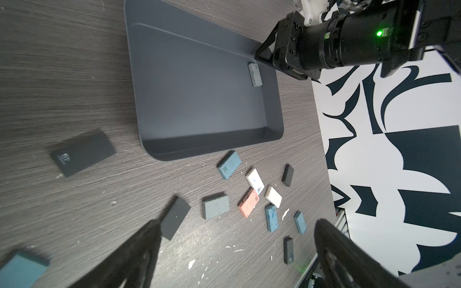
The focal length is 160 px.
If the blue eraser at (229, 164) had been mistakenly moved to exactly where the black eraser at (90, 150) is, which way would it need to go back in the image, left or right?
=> right
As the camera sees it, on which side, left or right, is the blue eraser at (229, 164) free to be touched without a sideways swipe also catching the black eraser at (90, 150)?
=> right
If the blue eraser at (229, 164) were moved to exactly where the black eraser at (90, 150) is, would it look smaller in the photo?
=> no
